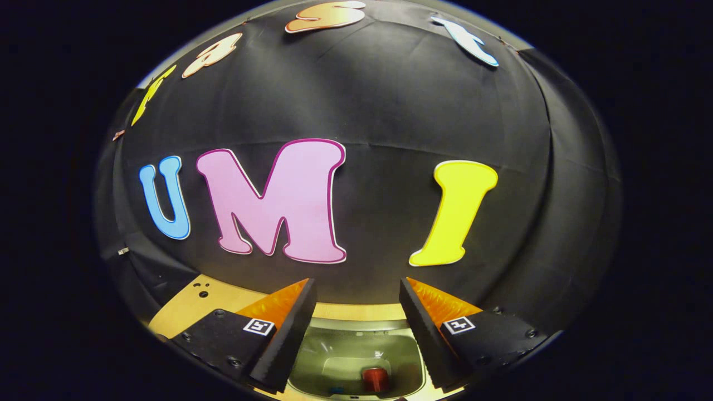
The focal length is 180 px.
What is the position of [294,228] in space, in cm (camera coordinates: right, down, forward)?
(-12.8, 5.2, 35.4)

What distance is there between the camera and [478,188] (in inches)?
12.33

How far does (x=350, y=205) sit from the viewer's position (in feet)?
1.09

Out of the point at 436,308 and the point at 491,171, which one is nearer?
the point at 436,308

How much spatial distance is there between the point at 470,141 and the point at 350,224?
0.31 m

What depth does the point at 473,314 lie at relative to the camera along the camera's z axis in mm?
62

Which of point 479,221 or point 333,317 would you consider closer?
point 479,221

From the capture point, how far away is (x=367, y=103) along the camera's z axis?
0.850ft

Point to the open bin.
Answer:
(356,356)

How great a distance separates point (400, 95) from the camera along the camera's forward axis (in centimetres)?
25.1

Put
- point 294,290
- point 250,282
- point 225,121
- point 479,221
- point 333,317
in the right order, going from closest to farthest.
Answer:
point 294,290 < point 225,121 < point 479,221 < point 250,282 < point 333,317

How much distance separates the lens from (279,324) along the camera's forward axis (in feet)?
0.23

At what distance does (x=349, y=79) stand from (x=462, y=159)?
0.884ft

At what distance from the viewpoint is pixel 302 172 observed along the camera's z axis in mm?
305

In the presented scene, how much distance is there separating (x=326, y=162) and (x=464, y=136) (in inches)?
10.67

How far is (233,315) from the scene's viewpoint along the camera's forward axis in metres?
0.06

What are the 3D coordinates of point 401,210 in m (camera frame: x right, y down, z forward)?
(0.088, 0.010, 0.339)

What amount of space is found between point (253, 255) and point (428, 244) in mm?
444
